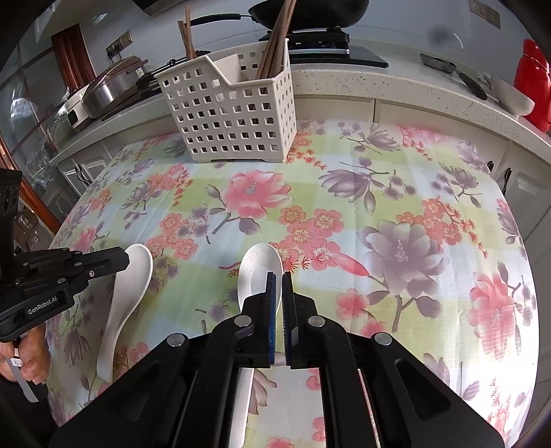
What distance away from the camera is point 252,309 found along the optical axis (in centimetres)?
8.9

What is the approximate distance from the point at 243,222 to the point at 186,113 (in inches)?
6.25

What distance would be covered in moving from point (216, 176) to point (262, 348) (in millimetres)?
232

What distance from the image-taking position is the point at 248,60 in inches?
8.31

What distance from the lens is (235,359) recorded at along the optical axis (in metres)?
0.064

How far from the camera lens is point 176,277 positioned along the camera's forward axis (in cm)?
17.6

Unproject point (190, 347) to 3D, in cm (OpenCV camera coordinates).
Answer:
(-3.2, 4.5, 6.5)

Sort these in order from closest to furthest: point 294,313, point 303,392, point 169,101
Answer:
point 294,313 → point 303,392 → point 169,101

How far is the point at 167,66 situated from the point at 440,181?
30.95 inches

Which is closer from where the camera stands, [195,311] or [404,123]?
[195,311]

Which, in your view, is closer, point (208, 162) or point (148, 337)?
point (148, 337)

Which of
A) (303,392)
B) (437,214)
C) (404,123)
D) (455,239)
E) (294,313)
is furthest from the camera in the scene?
(404,123)

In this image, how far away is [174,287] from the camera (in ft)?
0.557

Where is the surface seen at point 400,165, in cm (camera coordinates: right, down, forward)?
(15.6, -7.8, 22.6)

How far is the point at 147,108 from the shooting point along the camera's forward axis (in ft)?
1.064

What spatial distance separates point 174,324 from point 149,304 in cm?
3.6

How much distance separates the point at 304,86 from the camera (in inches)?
9.82

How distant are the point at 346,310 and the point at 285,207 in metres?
0.114

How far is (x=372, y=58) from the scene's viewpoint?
0.843 ft

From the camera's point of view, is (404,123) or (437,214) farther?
(404,123)

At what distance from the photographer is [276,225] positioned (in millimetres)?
197

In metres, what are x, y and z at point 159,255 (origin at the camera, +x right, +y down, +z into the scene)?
(-0.121, 0.028, 0.195)
